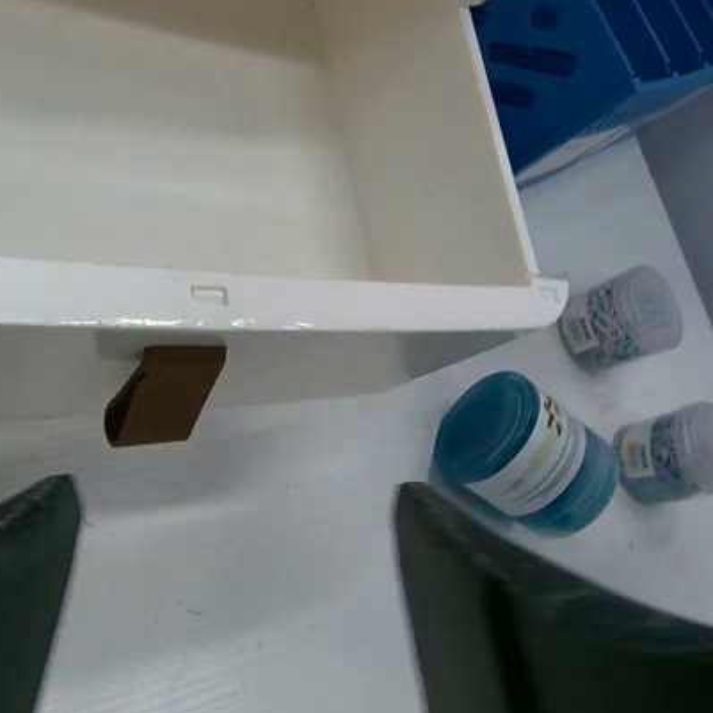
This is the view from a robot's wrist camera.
[INFO] L/R of the blue jar @ (x=511, y=447) w.r.t. gripper: right
[INFO] the blue jar @ (x=511, y=447) forward distance from tips along the gripper's axis (metres): 0.122
